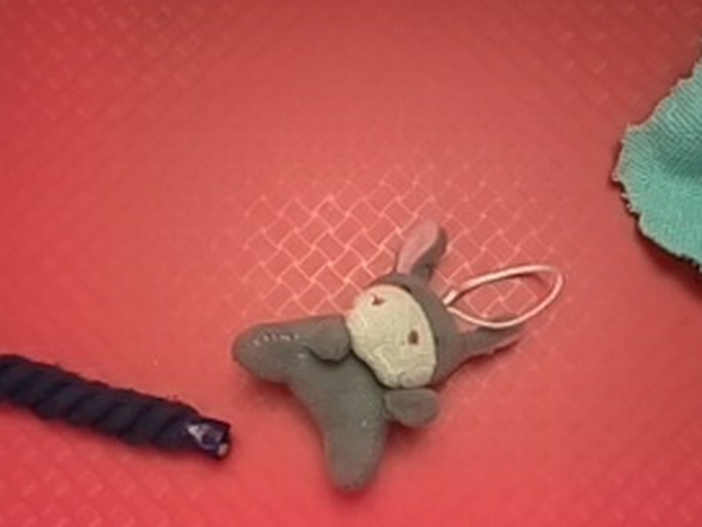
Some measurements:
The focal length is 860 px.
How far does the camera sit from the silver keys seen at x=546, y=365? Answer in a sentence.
I don't see any silver keys in this image.
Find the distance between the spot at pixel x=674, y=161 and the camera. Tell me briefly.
Estimated at 11.8 inches.
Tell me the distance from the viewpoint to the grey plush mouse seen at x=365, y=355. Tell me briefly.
Depth: 10.1 inches.
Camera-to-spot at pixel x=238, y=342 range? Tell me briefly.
Roughly 11.0 inches from the viewpoint.
